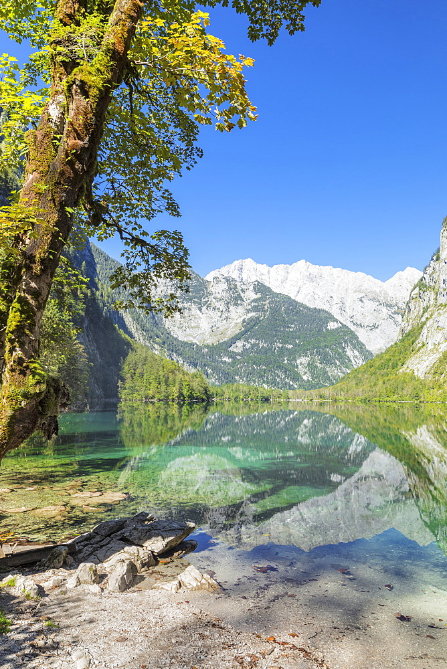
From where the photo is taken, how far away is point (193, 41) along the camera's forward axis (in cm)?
568

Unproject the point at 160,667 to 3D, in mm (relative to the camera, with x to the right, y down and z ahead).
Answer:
(-1161, 6114, 6793)

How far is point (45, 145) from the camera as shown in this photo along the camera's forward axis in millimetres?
6668

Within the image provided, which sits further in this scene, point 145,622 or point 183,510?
point 183,510

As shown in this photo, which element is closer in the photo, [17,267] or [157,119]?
[17,267]

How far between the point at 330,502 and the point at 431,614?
46.2 feet

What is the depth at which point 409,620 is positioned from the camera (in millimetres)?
10344

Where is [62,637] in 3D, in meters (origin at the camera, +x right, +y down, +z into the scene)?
(-3.19, 6.00, 7.32)

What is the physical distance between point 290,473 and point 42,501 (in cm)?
2132

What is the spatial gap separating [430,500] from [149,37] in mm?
28049

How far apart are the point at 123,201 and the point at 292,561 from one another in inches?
569

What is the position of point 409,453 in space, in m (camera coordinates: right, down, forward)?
(21.43, 13.79, 42.69)

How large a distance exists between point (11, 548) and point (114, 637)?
6.66 metres

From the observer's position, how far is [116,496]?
2194 cm

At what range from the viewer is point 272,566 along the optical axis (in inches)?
544

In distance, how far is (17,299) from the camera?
20.4ft

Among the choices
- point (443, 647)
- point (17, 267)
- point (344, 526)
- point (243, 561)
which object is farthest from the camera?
point (344, 526)

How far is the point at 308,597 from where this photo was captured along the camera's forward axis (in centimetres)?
1124

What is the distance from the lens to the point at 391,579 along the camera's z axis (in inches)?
522

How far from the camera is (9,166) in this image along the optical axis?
33.4ft

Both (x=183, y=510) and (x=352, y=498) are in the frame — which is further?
(x=352, y=498)

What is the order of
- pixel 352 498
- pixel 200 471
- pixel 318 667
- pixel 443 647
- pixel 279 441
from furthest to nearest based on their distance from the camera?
pixel 279 441
pixel 200 471
pixel 352 498
pixel 443 647
pixel 318 667

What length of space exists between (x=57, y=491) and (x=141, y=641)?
1703cm
